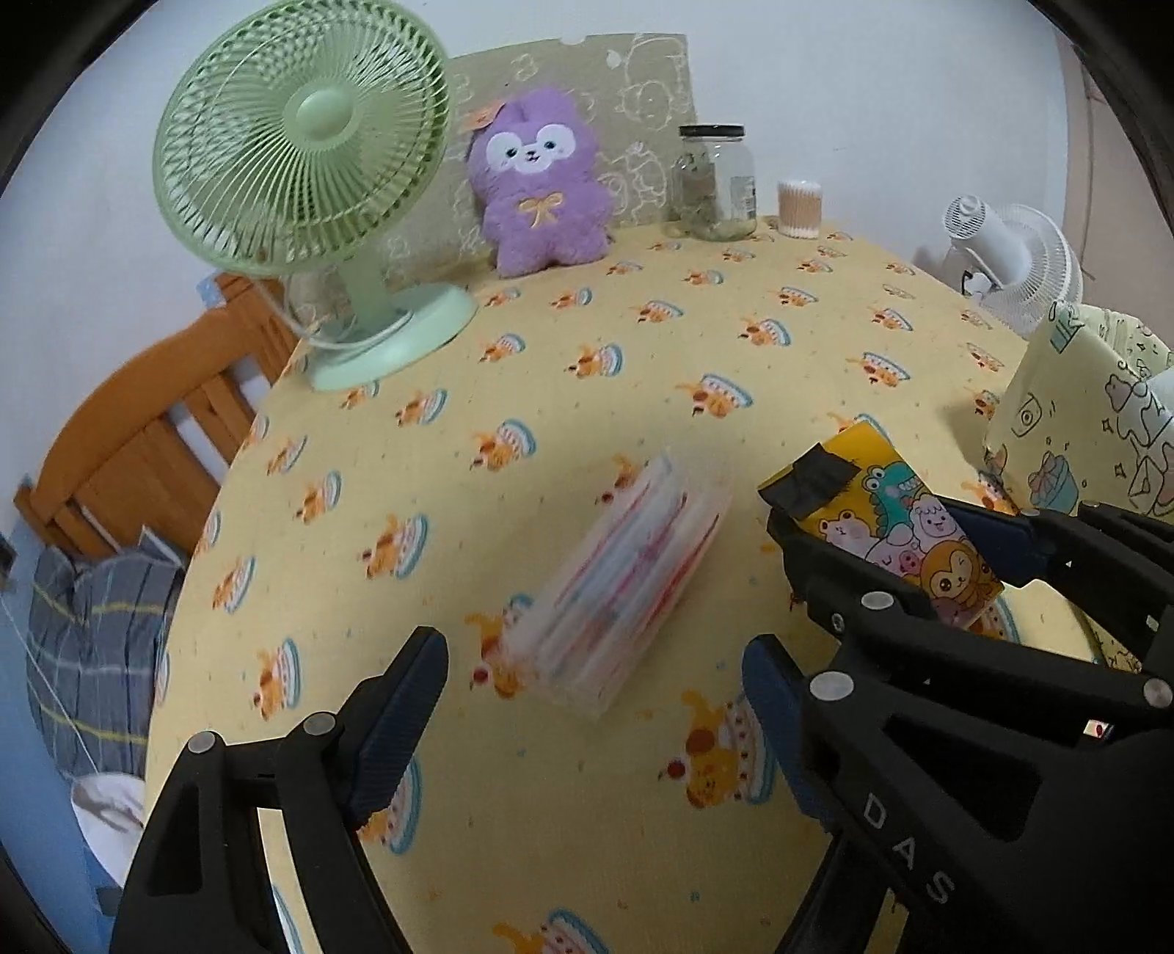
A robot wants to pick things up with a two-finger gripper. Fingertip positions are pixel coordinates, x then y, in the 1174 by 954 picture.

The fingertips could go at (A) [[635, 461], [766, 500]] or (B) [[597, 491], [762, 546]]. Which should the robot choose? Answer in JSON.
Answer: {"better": "B", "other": "off_balance"}

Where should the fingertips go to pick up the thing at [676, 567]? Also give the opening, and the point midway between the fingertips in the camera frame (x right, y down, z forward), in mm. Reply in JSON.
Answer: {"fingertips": [[590, 534], [724, 577]], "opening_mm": 55, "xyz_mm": [23, 15, 165]}

